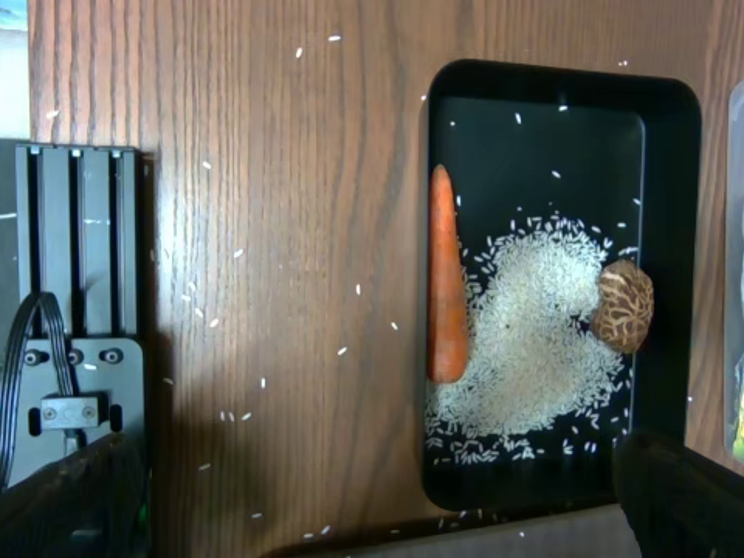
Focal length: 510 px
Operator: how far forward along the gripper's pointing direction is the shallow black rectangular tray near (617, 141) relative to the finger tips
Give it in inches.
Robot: around 11.3 in
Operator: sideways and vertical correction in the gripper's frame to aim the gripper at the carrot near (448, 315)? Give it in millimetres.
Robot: right 43 mm, down 83 mm
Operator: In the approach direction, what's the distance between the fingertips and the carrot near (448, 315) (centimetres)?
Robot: around 19.8 cm
